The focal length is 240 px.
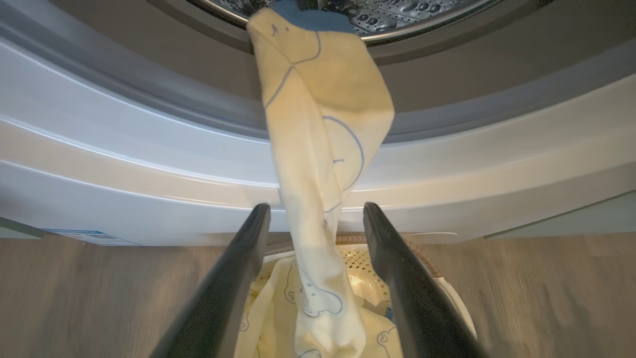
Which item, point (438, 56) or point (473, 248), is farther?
point (473, 248)

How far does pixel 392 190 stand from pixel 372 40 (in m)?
0.123

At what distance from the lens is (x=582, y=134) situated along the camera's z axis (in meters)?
0.149

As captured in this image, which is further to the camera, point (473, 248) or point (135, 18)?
point (473, 248)

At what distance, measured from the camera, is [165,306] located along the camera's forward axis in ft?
1.197

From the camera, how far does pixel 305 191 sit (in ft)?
0.485

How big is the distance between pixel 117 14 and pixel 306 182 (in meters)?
0.118

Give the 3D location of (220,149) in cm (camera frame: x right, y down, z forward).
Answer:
(-6.6, -1.5, 16.4)

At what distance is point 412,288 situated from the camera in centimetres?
6.5

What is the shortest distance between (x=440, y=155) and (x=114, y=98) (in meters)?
0.203

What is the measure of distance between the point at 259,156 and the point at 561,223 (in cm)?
42.6

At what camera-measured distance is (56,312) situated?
335 mm

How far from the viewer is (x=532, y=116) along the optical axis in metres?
0.139

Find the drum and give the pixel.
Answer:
(397, 10)

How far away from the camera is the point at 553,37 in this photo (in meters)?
0.122

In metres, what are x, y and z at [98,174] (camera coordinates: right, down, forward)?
(-0.146, 0.002, 0.157)

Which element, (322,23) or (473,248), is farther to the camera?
(473,248)

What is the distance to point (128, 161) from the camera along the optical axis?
16.4 centimetres
